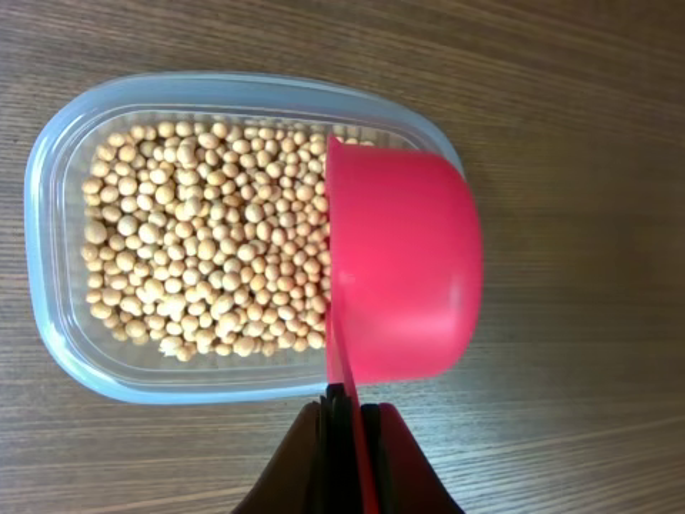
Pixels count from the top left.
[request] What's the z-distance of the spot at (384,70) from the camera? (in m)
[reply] 0.245
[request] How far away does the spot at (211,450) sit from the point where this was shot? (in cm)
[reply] 26.5
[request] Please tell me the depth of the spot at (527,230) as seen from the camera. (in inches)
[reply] 11.7
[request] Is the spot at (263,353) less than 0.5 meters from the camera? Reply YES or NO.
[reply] YES.
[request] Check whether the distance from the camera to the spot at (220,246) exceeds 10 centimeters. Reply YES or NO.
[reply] YES.
